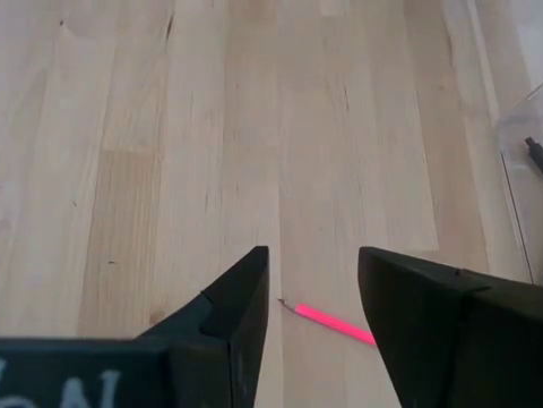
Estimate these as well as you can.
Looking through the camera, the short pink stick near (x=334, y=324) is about 0.282 meters away.
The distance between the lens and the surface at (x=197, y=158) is 0.302 meters.
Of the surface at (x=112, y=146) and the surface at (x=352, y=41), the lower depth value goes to the surface at (x=112, y=146).
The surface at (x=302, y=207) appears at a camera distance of 0.307 meters.
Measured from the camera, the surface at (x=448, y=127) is 0.363 meters away.
